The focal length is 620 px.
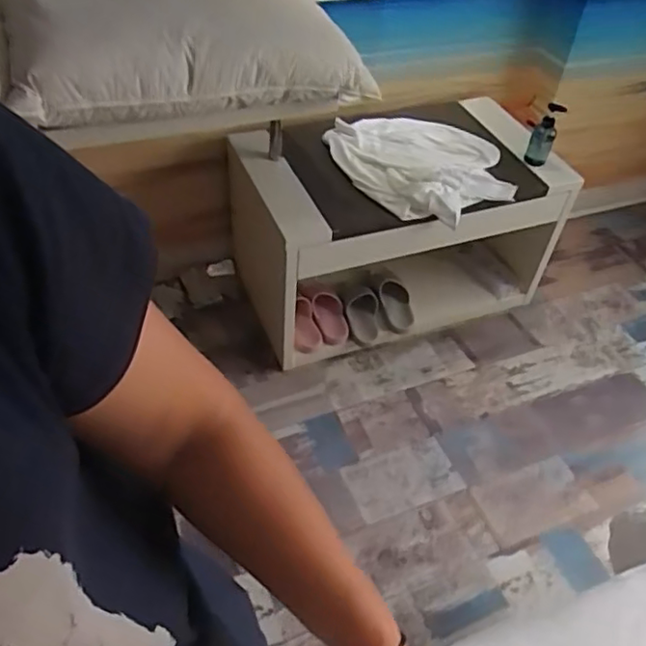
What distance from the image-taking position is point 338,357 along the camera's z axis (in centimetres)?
171.0

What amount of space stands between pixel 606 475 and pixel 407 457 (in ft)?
1.641

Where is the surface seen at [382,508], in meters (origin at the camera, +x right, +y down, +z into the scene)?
(0.140, 0.439, 1.465)

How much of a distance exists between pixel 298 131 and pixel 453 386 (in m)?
0.798

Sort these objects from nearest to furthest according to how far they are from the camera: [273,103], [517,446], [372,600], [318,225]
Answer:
[372,600] < [273,103] < [318,225] < [517,446]

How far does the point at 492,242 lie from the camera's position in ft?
6.119

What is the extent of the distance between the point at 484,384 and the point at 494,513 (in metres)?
0.403

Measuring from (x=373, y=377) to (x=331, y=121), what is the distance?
684 millimetres

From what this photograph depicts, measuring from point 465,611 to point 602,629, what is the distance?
20.13 inches

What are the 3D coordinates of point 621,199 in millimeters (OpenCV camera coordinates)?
(1101, -457, 2286)

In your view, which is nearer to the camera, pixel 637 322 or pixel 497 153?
pixel 497 153

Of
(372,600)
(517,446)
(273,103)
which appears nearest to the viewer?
(372,600)

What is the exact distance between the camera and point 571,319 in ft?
6.352

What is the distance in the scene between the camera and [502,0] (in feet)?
5.807

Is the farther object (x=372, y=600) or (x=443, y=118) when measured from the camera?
(x=443, y=118)

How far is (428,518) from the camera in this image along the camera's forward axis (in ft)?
4.779

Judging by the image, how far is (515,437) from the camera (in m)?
1.598

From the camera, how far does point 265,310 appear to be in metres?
1.600

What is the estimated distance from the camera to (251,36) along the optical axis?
1374 millimetres

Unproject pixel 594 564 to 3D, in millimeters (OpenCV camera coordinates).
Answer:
(617, 549, 1409)

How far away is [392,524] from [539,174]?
3.288 feet

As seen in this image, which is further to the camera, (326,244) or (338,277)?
(338,277)

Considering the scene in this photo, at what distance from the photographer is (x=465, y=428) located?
1.621 m
